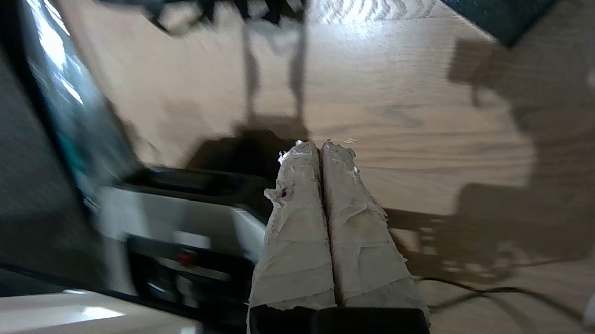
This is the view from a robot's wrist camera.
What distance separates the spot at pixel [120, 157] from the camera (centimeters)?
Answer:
80.8
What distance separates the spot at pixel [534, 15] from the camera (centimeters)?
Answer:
31.8
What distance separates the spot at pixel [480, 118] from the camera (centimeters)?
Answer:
51.7
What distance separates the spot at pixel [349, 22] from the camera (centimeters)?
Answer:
50.9
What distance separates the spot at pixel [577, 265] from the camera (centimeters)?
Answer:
59.1
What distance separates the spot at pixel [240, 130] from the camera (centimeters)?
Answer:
67.0
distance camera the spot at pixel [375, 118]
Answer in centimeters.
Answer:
56.9
